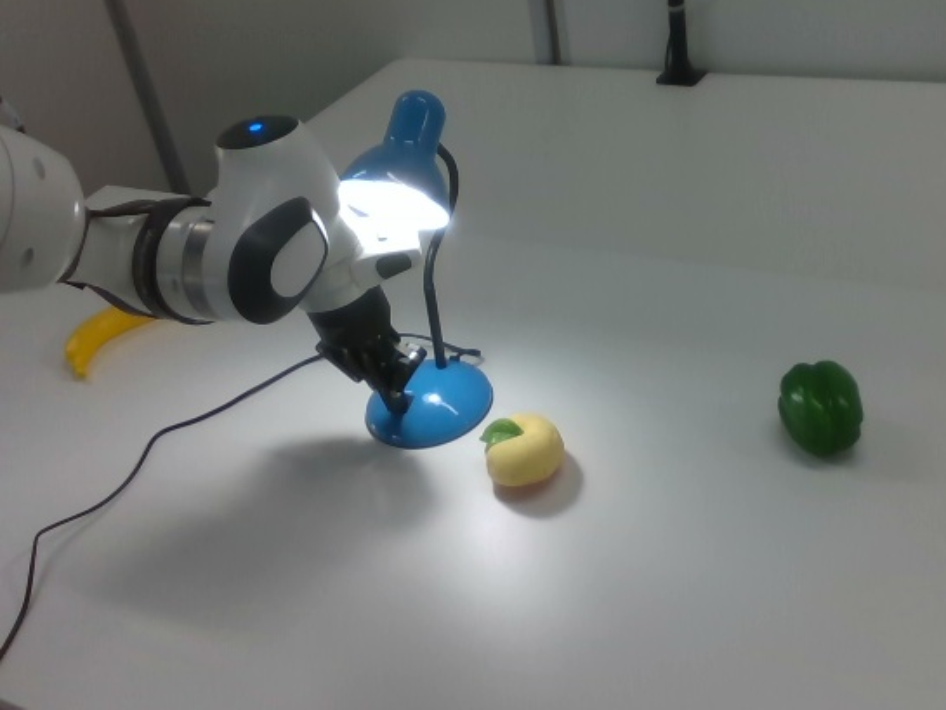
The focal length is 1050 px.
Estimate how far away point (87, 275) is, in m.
0.831
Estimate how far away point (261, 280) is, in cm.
83.4
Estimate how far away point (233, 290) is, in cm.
82.9
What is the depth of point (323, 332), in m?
0.999
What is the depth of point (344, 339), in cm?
99.8
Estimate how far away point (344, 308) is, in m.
0.984
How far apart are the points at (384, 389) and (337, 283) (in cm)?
16.9
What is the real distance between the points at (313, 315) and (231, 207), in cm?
17.2
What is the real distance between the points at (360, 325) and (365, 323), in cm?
0.6
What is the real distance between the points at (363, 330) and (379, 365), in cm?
6.4
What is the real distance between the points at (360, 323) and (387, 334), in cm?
3.8
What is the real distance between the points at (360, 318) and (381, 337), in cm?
3.6
